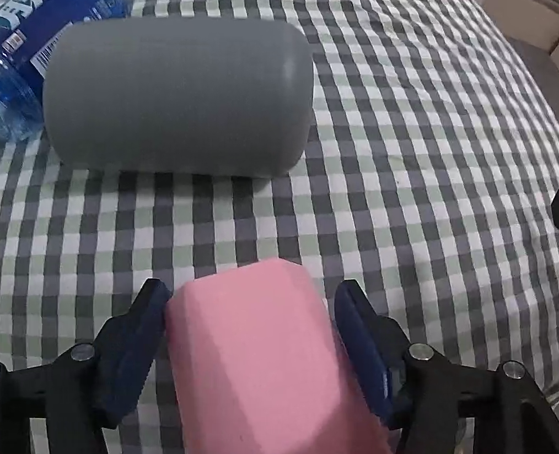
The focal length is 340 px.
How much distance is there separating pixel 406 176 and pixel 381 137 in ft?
0.088

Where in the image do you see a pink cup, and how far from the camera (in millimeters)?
(274, 396), 83 millimeters

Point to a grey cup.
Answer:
[177, 97]

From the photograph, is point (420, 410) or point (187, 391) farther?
point (187, 391)

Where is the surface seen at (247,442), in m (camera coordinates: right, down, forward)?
(-0.007, 0.057, 0.076)

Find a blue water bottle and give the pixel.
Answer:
[31,42]

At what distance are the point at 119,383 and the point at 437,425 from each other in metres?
0.071

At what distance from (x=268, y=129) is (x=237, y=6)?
0.503 ft

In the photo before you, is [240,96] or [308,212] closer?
[240,96]

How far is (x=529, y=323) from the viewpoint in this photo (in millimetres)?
154

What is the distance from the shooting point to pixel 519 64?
0.237 meters

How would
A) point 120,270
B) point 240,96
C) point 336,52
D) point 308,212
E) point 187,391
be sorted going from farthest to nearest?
1. point 336,52
2. point 308,212
3. point 120,270
4. point 240,96
5. point 187,391

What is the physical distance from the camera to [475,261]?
0.533 ft

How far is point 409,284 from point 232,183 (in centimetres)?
9.9

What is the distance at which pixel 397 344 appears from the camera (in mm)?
83

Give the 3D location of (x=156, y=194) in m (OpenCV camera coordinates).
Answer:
(-0.059, -0.015, 0.155)

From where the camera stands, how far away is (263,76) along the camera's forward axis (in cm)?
11.1

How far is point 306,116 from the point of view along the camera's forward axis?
0.126 metres

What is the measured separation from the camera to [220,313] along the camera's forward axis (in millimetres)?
97

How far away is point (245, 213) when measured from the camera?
0.517 ft
